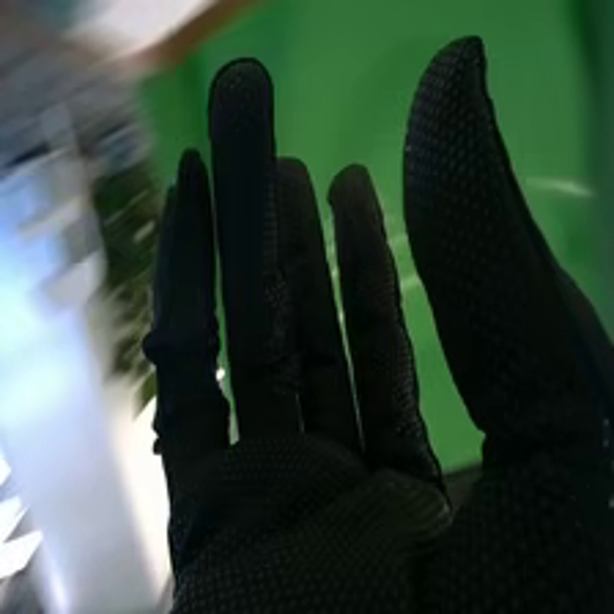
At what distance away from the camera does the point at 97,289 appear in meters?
2.488

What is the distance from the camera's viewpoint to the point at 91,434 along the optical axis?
2527mm

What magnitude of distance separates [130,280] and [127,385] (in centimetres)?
52.4

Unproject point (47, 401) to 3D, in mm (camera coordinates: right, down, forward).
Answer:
(-2124, 442, 2488)

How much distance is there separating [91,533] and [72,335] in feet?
3.246

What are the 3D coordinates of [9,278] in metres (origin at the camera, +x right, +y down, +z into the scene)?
(-2.306, -0.115, 2.360)

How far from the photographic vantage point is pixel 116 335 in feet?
8.622

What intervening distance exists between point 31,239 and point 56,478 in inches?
44.27

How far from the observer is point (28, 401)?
8.165ft

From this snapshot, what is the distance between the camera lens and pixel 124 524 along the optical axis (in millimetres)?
2629

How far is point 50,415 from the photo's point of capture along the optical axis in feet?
8.212

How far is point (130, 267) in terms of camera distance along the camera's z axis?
2613 millimetres

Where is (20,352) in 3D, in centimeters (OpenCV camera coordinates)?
(-229.5, 21.2, 243.6)

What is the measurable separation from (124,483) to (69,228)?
1232mm

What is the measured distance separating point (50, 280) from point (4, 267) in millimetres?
374

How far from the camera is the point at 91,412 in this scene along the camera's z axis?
2.505m

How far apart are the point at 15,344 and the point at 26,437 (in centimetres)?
45.2

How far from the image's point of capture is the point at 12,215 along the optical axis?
225.2cm
